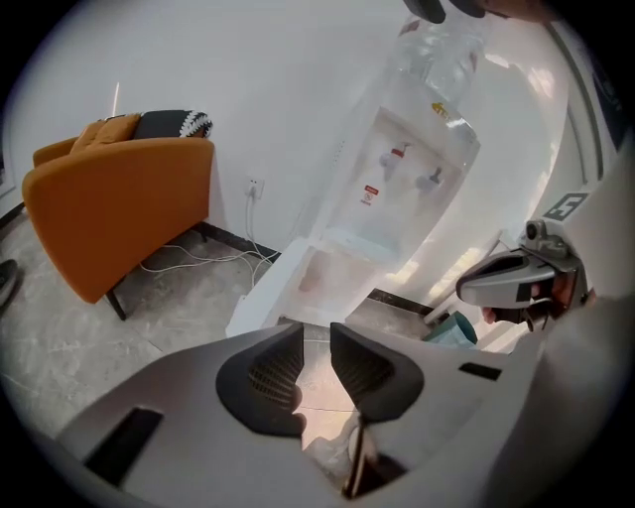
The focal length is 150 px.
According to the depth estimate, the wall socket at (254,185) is 597 mm from the camera.
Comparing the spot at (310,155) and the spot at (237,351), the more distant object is the spot at (310,155).
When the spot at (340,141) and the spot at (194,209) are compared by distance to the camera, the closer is the spot at (340,141).
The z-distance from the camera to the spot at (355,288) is 559 mm.
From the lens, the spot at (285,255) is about 319 mm away.
